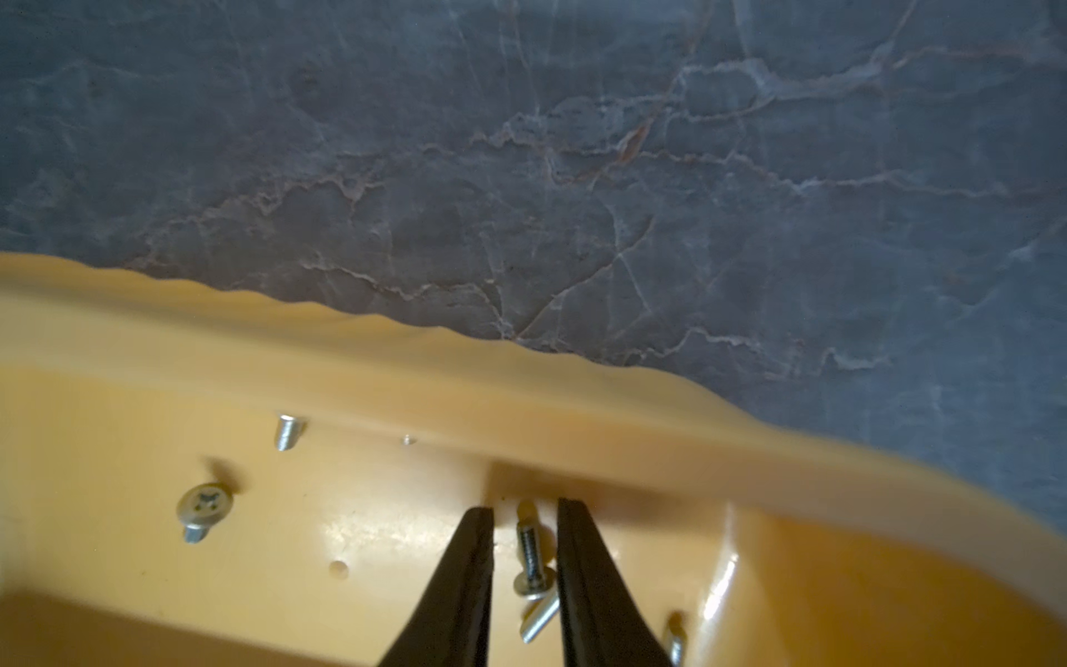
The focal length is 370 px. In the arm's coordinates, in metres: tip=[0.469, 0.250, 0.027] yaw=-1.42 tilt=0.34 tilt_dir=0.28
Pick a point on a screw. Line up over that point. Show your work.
Screw: at (535, 580)
Going straight down, the gripper lands at: (528, 525)
Offset right in the image ≈ 0.002 m
Offset up in the image ≈ -0.013 m
Image right, in the arm's axes = (cos(yaw), sin(yaw)) = (cos(-1.42), sin(-1.42)) = (0.150, -0.989)
Image up, in the arm's axes = (-sin(yaw), cos(yaw)) = (0.989, 0.150)
Move = offset right × image right + offset up × image up = 0.002 × (0.150, -0.989) + (-0.013) × (0.989, 0.150) = (-0.013, -0.004) m
Goal = tip + move = (0.469, 0.250) + (-0.013, -0.004) = (0.456, 0.246) m
Distance to move = √((-0.013)² + (-0.004)²) = 0.014 m
Lined up to begin with (within 0.02 m)? 0.014 < 0.02, so yes
